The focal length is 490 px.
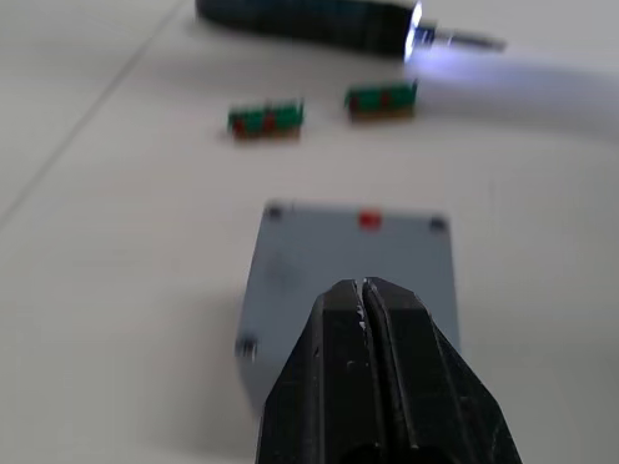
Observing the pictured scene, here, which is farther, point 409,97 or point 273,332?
point 409,97

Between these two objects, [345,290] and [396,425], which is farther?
[345,290]

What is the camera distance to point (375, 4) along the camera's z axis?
360 millimetres

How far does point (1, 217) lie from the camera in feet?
0.922

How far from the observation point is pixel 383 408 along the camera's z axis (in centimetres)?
6.1

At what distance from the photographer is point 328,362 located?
6.5cm

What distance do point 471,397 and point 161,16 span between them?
431 mm

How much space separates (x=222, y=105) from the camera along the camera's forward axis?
34.2 centimetres

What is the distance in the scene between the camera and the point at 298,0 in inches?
14.39

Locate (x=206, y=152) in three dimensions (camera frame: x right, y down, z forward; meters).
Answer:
(-0.065, -0.050, 0.312)

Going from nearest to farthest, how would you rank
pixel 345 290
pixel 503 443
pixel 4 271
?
pixel 503 443 → pixel 345 290 → pixel 4 271

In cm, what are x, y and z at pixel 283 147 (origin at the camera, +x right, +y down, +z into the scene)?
(-1.6, -5.3, 31.4)

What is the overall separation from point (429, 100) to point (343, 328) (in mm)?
301

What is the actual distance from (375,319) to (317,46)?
34.8 centimetres

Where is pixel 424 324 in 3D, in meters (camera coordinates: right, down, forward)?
(0.017, 0.014, 0.071)

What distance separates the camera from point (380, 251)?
0.630 feet

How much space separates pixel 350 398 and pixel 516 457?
2.1cm

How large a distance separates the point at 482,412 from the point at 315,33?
35.3 cm

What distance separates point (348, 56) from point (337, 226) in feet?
0.720

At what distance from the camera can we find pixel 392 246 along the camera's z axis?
0.636 ft

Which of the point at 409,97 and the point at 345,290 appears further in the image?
the point at 409,97

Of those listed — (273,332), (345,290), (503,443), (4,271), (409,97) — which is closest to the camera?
(503,443)

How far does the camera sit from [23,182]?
299mm
